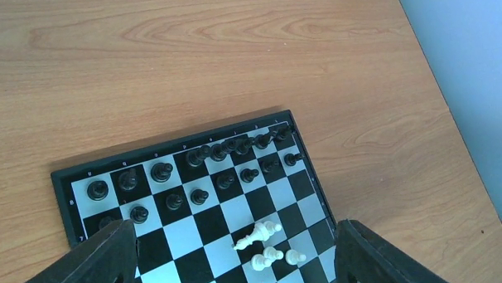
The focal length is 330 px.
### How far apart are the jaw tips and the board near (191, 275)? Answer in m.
0.236m

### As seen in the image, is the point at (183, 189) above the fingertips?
yes

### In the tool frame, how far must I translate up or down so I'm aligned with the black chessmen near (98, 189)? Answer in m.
0.103m down

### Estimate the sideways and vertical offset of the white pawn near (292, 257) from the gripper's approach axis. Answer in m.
0.062m right and 0.209m down

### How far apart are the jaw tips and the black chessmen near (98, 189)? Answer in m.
0.228m

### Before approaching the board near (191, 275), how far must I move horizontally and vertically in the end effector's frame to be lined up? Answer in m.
0.041m left and 0.184m down

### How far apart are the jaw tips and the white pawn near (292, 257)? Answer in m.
0.286m

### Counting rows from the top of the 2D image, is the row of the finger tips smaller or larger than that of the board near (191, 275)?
smaller

